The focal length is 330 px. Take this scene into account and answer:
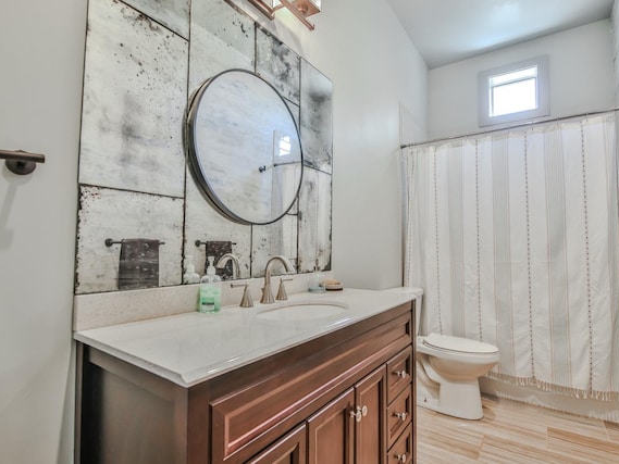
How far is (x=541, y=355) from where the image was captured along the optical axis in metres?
2.17

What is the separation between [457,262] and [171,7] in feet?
7.44

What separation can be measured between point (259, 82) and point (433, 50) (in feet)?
7.97

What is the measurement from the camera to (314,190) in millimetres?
1779

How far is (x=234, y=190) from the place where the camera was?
1.32m

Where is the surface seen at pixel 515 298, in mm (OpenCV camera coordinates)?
(1392, 449, 2262)

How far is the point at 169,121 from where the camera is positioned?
1112mm

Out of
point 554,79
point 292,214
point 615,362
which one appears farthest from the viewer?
point 554,79

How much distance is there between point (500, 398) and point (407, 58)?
2.80 m

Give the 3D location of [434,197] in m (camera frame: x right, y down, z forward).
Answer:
(0.96, -0.27, 2.56)

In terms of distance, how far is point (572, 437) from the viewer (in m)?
1.92

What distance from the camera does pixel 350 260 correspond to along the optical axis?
6.72 feet

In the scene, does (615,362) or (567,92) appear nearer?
(615,362)

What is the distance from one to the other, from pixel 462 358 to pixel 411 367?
0.69 m

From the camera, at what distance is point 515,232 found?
2.27m

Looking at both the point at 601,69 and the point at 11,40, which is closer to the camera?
the point at 11,40

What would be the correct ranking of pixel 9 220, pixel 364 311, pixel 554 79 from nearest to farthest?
pixel 9 220 < pixel 364 311 < pixel 554 79

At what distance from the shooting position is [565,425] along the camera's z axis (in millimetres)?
2049

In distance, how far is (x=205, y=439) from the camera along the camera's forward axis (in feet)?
2.05

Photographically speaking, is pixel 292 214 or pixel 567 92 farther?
pixel 567 92

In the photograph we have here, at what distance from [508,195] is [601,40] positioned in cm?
169

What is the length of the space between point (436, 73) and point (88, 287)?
11.9ft

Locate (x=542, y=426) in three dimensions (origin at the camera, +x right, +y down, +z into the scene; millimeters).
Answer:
(1417, 1186, 2033)
